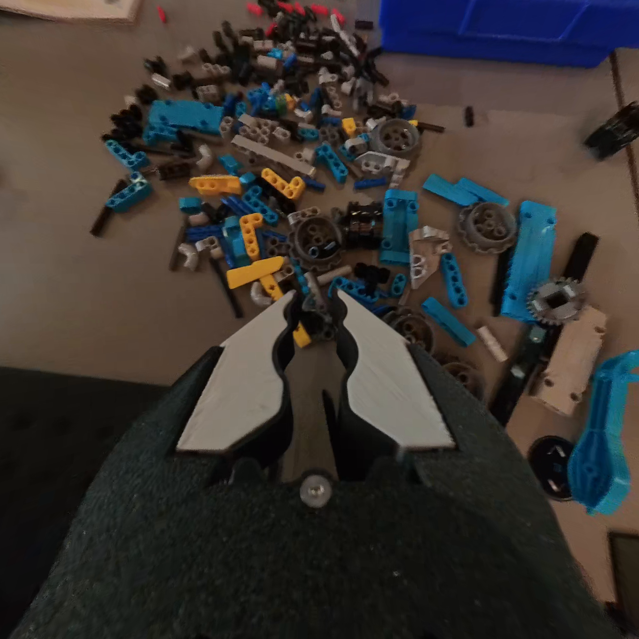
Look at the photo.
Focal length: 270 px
What's the range from the camera to point (331,59)?
22.1 cm.
Check whether the distance from the camera to point (542,419) is below 7 cm.
No.
Give me the depth of point (558,333).
17.1 cm.
Depth comparison between point (477,452) and point (586,76): which is farther?
Point (586,76).
Is point (381,349) in front of point (539,604), as seen from the camera?
No.
What's the straight distance from point (331,59) over to point (542,419)?
30.8 cm.
